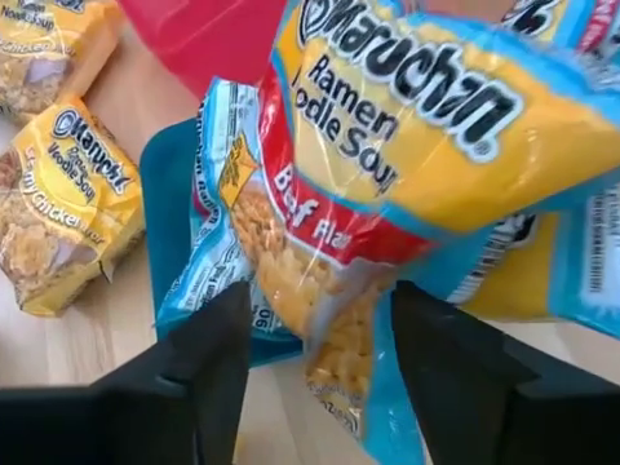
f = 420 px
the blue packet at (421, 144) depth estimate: 9 centimetres
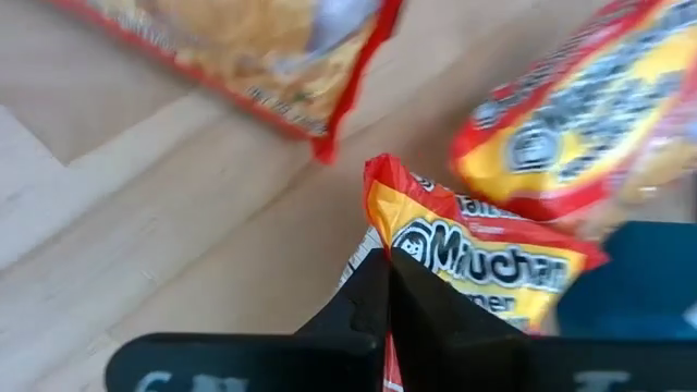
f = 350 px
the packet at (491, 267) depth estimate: 13 centimetres
